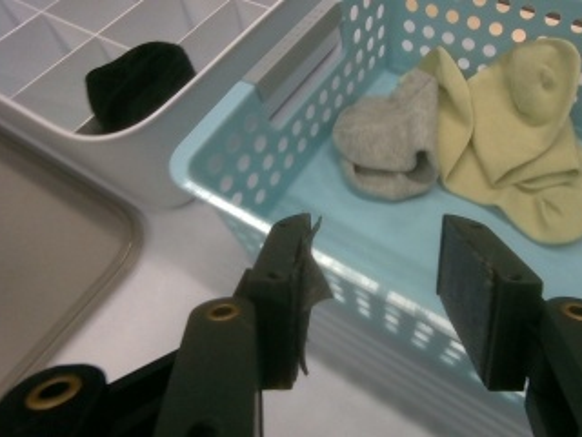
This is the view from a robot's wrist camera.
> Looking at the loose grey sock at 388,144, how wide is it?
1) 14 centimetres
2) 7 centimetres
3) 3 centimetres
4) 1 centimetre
2
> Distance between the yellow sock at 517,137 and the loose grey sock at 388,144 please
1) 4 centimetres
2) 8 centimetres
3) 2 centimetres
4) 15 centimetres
2
